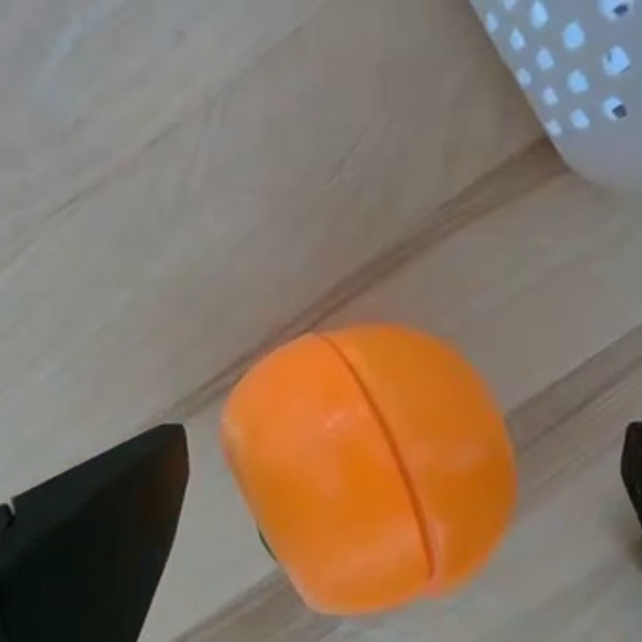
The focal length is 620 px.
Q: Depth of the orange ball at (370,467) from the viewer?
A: Close to 0.097m.
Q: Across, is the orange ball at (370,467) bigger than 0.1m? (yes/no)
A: No
